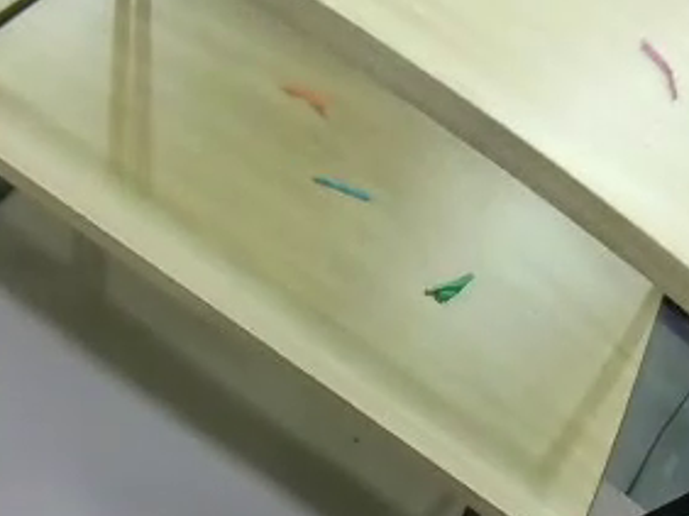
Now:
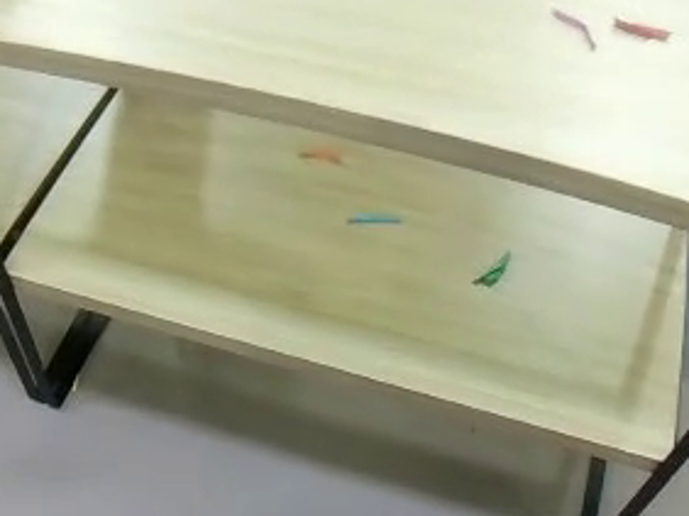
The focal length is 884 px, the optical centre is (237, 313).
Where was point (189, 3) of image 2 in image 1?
out of view
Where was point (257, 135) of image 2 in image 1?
[244, 52]
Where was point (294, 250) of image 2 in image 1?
[243, 188]
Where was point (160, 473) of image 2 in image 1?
[11, 374]
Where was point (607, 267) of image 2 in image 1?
[562, 327]
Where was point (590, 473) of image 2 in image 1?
out of view
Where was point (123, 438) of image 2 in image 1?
out of view
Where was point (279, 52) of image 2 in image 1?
out of view
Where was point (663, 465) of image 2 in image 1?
out of view
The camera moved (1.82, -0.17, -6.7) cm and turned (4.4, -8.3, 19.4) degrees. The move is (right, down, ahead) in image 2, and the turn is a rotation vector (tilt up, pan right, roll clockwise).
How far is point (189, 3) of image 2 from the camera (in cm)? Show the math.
In image 1: out of view, so can't triangulate
Depth ~ 36.6 cm
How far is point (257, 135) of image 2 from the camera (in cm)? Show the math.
In image 1: (244, 52)
Lens distortion: too large to triangulate
Depth ~ 57.4 cm
